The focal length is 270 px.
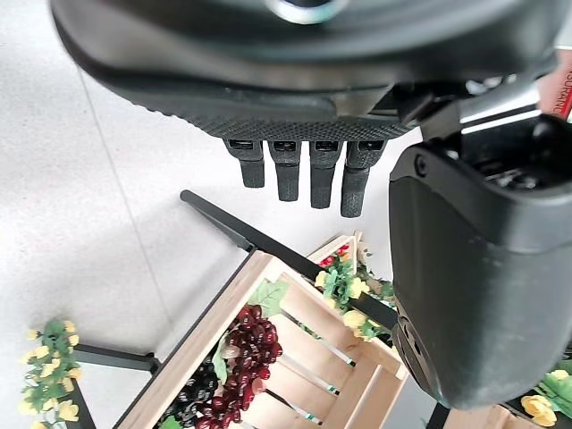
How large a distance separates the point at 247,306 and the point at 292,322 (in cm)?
12.3

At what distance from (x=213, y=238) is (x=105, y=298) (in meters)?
0.298

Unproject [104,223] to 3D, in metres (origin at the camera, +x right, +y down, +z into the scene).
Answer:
(-0.427, 0.000, 0.596)

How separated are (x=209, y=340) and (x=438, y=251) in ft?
1.292

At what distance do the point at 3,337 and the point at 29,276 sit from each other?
135mm

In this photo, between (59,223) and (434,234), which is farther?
(59,223)

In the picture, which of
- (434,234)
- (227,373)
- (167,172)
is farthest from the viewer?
(167,172)

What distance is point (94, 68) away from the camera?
2.01 inches

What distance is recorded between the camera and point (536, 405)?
27.1 cm

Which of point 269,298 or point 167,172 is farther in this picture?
point 167,172

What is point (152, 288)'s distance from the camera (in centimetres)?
73.3

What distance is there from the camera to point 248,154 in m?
0.128

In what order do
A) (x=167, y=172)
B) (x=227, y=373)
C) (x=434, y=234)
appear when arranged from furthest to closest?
1. (x=167, y=172)
2. (x=227, y=373)
3. (x=434, y=234)

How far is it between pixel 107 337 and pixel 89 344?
3.8 cm

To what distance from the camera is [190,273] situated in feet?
2.653

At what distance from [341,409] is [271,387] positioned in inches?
5.83

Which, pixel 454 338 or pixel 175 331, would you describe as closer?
pixel 454 338

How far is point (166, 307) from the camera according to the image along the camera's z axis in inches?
31.07

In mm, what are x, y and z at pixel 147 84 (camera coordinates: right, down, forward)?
(-30, -27, 53)

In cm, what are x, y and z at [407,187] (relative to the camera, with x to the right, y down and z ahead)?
(2.8, -1.0, 7.0)

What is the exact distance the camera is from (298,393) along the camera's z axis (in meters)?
0.550

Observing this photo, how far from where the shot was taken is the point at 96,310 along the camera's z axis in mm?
645

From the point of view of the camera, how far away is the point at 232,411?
436mm
